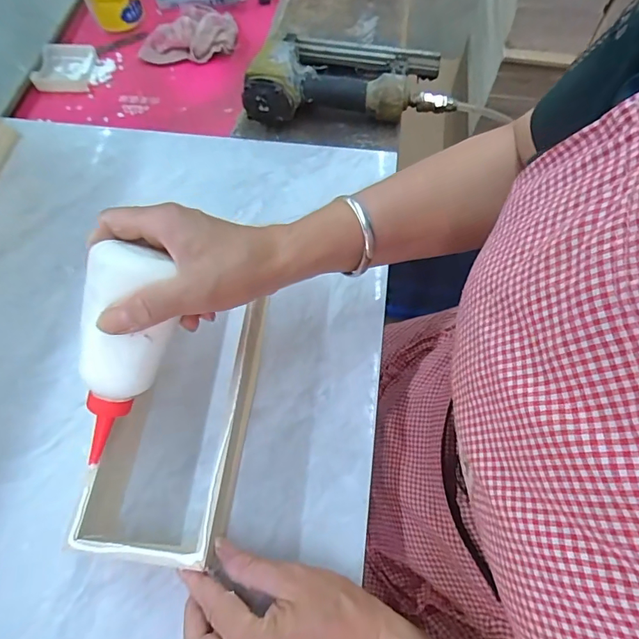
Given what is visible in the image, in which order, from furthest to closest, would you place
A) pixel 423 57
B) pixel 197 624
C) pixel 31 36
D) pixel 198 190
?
pixel 31 36 → pixel 423 57 → pixel 198 190 → pixel 197 624

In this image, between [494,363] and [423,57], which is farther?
[423,57]

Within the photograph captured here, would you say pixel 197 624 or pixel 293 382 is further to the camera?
pixel 293 382

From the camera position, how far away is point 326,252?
0.991ft

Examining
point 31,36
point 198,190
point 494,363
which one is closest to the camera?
point 494,363

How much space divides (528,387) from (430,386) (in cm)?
23.6

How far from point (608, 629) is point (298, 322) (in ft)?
1.051

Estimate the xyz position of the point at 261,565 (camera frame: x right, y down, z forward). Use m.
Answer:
(-0.040, 0.169, 0.298)

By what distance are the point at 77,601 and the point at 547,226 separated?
1.327 feet

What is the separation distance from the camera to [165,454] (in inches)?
14.66

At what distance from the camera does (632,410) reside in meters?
0.144

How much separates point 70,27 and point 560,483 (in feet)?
2.871

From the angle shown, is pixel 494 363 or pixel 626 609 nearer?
pixel 626 609

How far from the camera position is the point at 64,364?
0.408 meters

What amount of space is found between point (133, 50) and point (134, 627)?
0.709 m

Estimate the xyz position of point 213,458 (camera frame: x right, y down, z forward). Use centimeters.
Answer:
(-9.1, 11.9, 37.0)

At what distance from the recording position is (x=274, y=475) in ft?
1.192

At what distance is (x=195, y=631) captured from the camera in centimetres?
28.5

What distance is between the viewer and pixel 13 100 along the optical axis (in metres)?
0.617

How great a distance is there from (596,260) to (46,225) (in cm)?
52.7

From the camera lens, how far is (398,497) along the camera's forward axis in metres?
0.388

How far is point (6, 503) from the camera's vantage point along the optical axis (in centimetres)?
35.7

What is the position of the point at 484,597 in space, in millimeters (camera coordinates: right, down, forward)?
(123, 208, 324)
